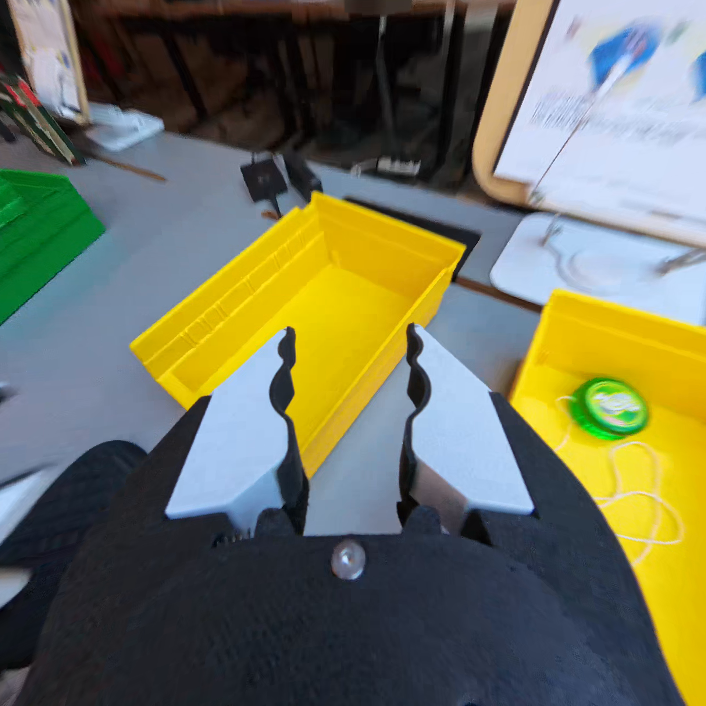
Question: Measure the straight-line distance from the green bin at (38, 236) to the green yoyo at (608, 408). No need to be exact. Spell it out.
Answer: thirty-three inches

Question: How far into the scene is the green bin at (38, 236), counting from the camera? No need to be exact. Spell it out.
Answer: twenty inches

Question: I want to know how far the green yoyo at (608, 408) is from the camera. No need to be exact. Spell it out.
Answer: eleven inches

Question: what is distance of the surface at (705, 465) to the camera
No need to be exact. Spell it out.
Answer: ten inches

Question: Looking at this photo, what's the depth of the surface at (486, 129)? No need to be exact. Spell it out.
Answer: eleven inches

